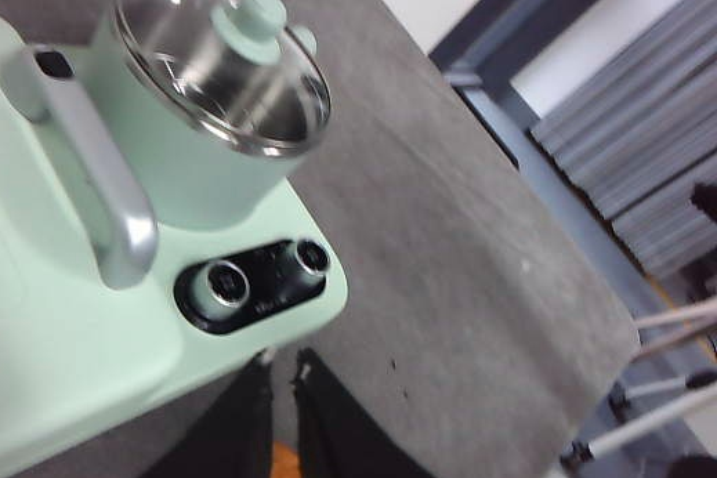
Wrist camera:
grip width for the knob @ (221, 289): 4 cm.
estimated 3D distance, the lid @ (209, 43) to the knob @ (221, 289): 15 cm.
